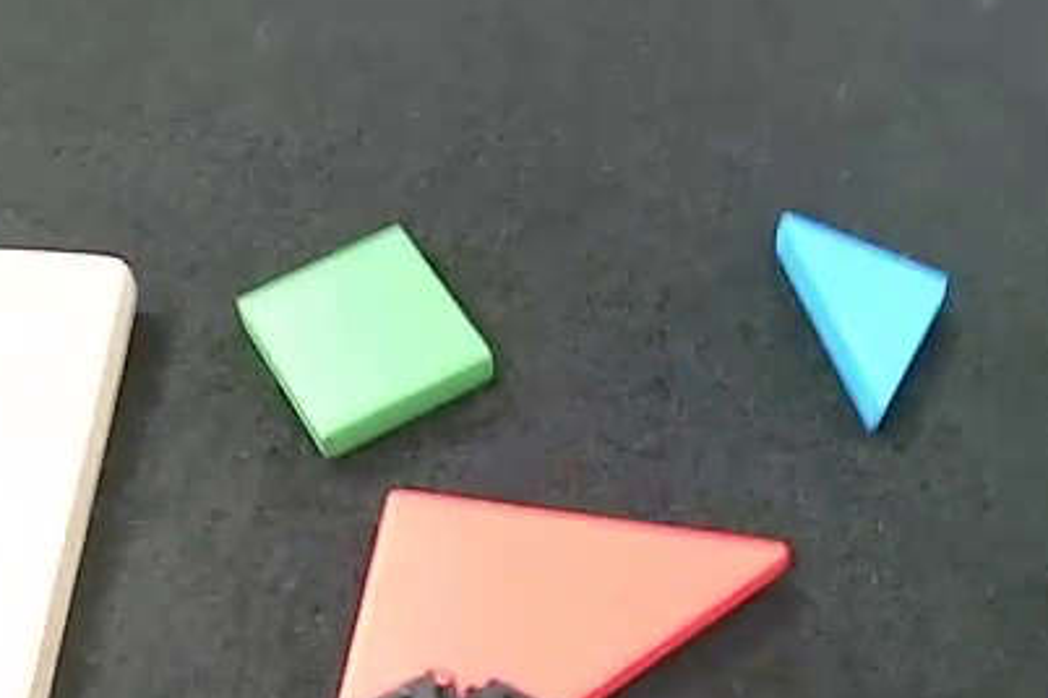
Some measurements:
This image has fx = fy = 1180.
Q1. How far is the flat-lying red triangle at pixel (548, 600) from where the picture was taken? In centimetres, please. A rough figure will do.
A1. 19 cm.

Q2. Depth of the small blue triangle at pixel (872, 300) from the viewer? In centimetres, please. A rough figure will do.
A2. Depth: 21 cm.

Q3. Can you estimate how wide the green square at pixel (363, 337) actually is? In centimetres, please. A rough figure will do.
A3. 3 cm

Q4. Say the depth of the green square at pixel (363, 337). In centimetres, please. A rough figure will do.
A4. I'd say 21 cm.

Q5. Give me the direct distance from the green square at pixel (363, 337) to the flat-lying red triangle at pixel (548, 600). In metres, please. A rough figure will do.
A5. Straight line: 0.06 m.

